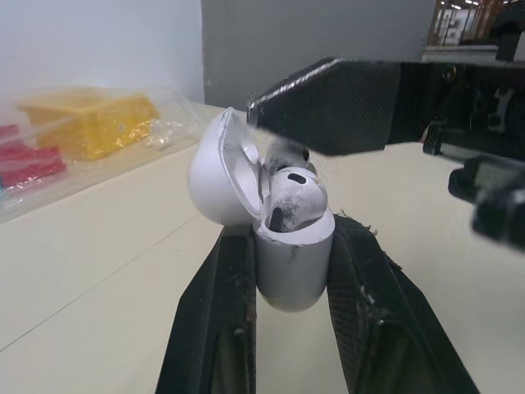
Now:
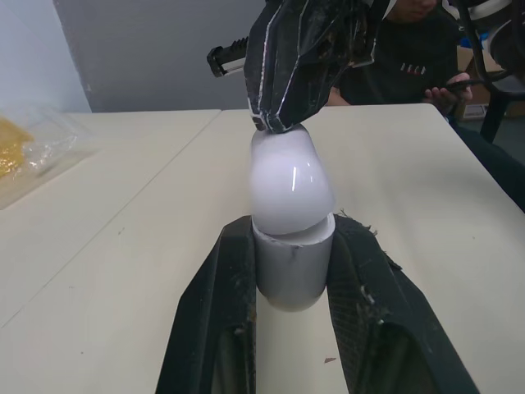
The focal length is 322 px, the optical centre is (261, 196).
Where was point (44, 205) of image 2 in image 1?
[162, 177]
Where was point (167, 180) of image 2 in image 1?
hidden
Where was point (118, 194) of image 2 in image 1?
hidden
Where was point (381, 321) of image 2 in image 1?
on the gripper
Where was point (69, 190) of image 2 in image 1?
[184, 168]
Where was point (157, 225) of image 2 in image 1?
hidden
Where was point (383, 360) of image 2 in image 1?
on the gripper
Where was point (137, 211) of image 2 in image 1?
hidden
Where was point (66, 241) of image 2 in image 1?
[179, 214]
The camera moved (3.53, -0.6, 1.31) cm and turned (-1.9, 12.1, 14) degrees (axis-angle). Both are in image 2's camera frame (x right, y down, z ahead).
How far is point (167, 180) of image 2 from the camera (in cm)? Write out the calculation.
Match in image 1: hidden, so can't triangulate
Depth ~ 38.9 cm
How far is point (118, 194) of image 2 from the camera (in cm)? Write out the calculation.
Match in image 1: hidden, so can't triangulate
Depth ~ 37.4 cm
